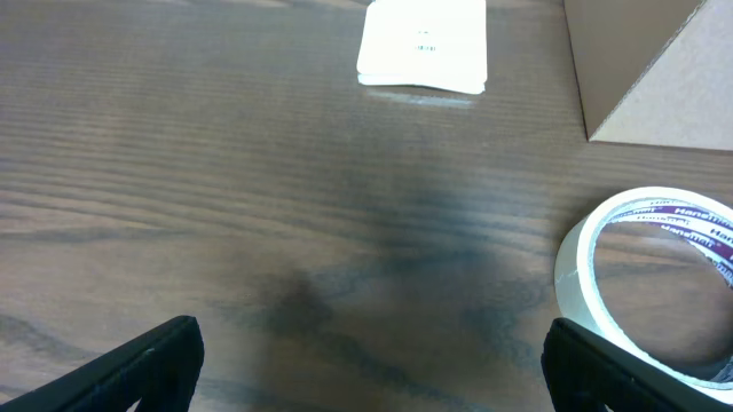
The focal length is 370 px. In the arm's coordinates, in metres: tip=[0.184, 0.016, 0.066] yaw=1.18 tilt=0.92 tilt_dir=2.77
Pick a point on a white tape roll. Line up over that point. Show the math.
White tape roll: at (676, 210)
Spot straight below the gripper: (370, 361)
Gap right in the picture ≈ 0.144 m
Gap up in the picture ≈ 0.065 m
Picture right, in the arm's axes = (cos(yaw), sin(yaw)) = (cos(1.18), sin(1.18)) = (0.381, 0.925)
Picture up, in the arm's axes = (-sin(yaw), cos(yaw)) = (-0.925, 0.381)
Move = gap right × picture right + gap up × picture up = 0.144 × (0.381, 0.925) + 0.065 × (-0.925, 0.381) = (-0.005, 0.158) m
Target = tip + move = (0.184, 0.016) + (-0.005, 0.158) = (0.179, 0.174) m
Length of the move = √((-0.005)² + 0.158²) = 0.158 m
Lined up before moving (within 0.02 m)? 0.158 ≥ 0.02, so no
